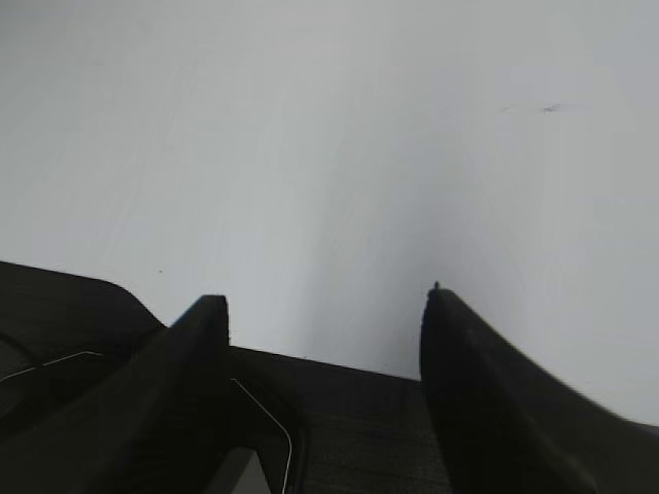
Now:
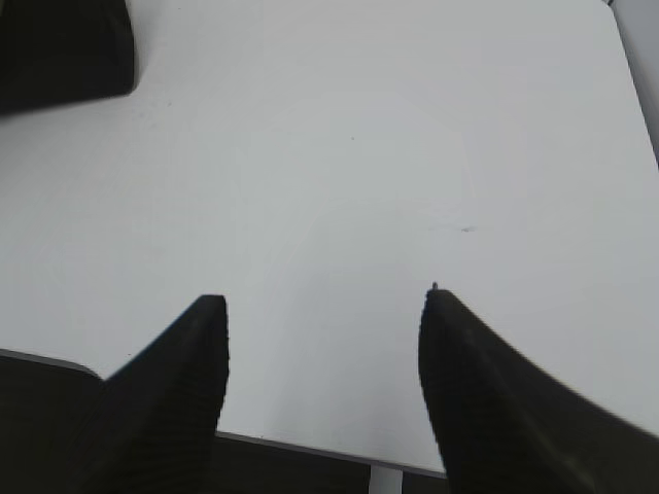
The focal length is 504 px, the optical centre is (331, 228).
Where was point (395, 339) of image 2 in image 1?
[450, 252]
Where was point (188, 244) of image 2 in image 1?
[209, 140]
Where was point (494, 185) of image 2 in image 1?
[594, 41]
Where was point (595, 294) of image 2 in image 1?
out of view
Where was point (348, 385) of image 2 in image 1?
[394, 305]
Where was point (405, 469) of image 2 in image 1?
hidden
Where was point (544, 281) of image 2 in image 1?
[641, 177]
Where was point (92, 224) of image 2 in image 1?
[97, 117]
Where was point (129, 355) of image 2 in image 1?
[159, 272]
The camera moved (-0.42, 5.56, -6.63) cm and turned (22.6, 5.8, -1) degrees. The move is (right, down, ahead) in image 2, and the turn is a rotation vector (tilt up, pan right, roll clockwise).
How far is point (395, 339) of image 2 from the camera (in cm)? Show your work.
In image 1: (450, 252)
Lens distortion: small
Without the rotation = (450, 252) rotated by (-22.6, -5.8, 1) degrees = (404, 466)
Parallax in y = 466 − 339 = 127 px
Pixels from centre = 466 − 228 = 238 px
Depth = (focal length × move down − pixels from centre × move ahead) ÷ parallax = (504 × 5.56 − 238 × (-6.63)) ÷ 127 = (2802.24 − (-1577.94)) ÷ 127 = 4380.18 ÷ 127 = 34.5 cm
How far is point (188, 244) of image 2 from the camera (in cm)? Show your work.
In image 1: (209, 140)
Lens distortion: small
Without the rotation = (209, 140) rotated by (-22.6, -5.8, 1) degrees = (151, 339)
Parallax in y = 339 − 244 = 95 px
Pixels from centre = 339 − 228 = 111 px
Depth = (focal length × move down − pixels from centre × move ahead) ÷ parallax = (504 × 5.56 − 111 × (-6.63)) ÷ 95 = (2802.24 − (-735.93)) ÷ 95 = 3538.17 ÷ 95 = 37.2 cm
